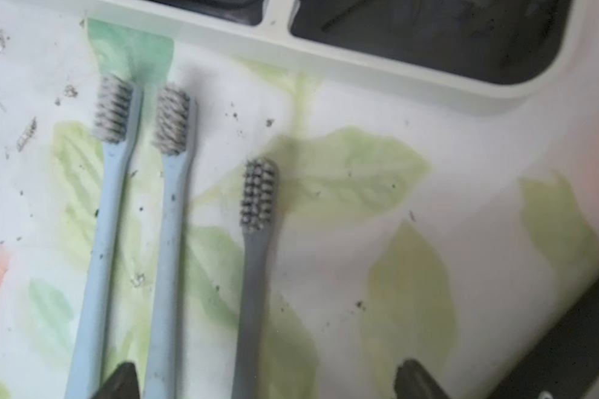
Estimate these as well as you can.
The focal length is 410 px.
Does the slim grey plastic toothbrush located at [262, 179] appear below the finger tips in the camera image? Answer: no
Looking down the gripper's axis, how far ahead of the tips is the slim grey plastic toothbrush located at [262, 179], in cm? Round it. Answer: 4
